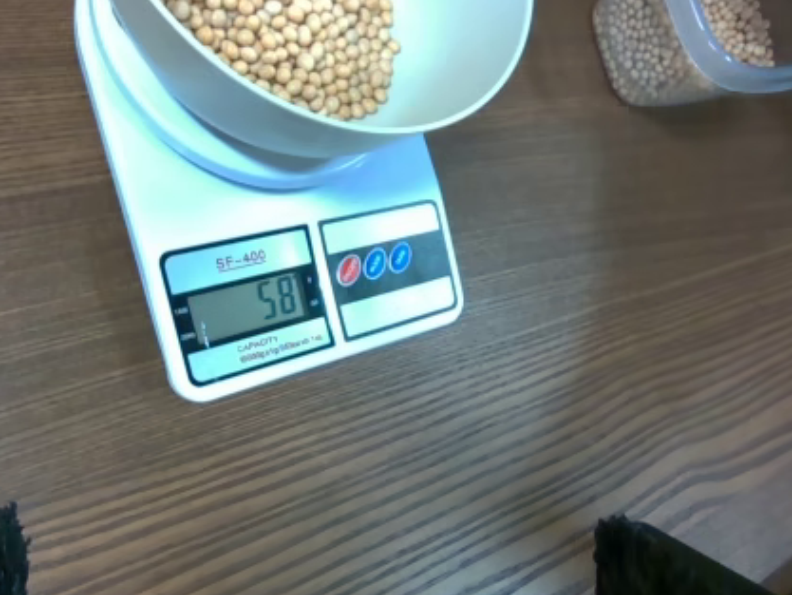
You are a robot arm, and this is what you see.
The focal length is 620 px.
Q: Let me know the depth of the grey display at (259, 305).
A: approx. 26.2 centimeters
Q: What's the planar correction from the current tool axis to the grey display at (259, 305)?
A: left by 2.8 centimeters; down by 3.4 centimeters
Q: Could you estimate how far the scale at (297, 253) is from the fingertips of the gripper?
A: approx. 18.7 centimeters
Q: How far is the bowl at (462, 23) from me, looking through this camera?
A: approx. 26.2 centimeters
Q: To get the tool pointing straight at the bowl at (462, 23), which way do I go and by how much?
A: right by 5.8 centimeters; up by 7.3 centimeters
